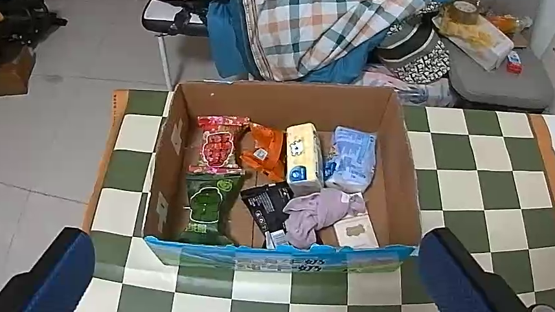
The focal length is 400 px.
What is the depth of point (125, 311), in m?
0.493
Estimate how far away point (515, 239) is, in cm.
53.4
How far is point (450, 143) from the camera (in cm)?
65.0
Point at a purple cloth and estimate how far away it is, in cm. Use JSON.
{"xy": [314, 212], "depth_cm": 51.8}
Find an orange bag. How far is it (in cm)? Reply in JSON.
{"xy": [263, 157], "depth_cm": 59.3}
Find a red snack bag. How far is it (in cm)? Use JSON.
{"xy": [220, 131], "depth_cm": 63.0}
